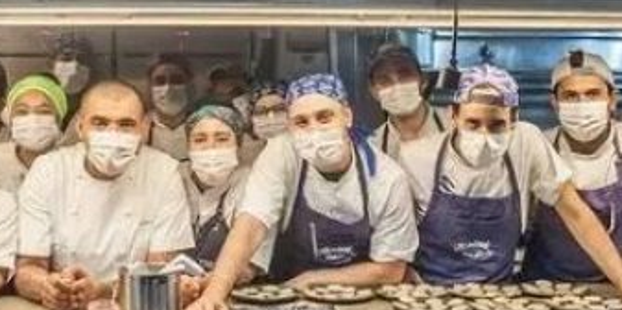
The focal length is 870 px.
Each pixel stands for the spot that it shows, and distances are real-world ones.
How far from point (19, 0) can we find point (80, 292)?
3.93ft

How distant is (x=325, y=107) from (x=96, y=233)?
0.93 meters

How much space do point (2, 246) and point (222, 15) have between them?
1146 millimetres

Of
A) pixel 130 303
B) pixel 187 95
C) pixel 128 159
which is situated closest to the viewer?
pixel 130 303

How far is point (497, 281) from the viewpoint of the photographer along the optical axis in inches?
132

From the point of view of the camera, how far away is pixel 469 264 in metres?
3.36

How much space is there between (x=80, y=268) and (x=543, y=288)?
5.24 feet

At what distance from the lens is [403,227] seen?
10.6ft

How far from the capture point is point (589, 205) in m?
3.36

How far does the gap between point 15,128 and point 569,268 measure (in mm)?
2199

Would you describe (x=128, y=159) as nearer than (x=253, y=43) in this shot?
Yes

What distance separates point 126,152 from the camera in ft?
9.91

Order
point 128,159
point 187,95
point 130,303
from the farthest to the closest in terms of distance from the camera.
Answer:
point 187,95, point 128,159, point 130,303

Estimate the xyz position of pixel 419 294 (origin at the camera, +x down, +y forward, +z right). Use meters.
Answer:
(0.46, 2.95, 0.36)

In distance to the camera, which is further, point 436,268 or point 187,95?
point 187,95

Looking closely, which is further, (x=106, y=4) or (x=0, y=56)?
(x=0, y=56)

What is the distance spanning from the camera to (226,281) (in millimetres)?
2849

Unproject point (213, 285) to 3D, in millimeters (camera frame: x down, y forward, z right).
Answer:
(419, 2829, -316)

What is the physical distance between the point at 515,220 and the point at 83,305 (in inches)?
64.4

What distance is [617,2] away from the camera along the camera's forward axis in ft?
11.3

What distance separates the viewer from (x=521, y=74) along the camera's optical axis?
201 inches

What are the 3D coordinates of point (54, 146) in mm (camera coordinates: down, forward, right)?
(-32, 3400, -1008)

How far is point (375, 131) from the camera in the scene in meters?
3.81
